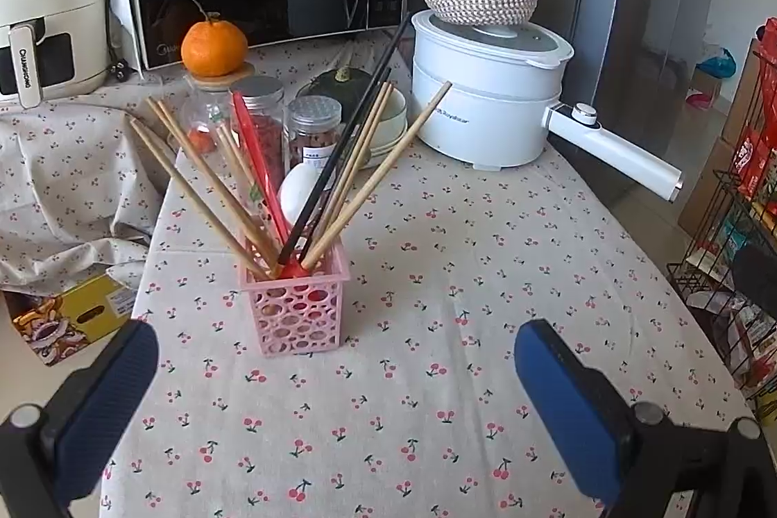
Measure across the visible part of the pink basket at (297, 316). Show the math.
Actual size ≈ 6.9 cm
Edges: (252, 315), (342, 293)
Size in pixels = √((342 − 252)² + (315 − 293)²) = 93 px
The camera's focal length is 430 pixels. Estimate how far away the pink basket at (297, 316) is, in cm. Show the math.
Distance = focal length × actual size / size in pixels = 430 × 6.9 / 93 = 31.9 cm
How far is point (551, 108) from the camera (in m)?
0.505
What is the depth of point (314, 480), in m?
0.258
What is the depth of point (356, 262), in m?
0.436
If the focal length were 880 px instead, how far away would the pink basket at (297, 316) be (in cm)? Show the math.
Distance = focal length × actual size / size in pixels = 880 × 6.9 / 93 = 65.3 cm
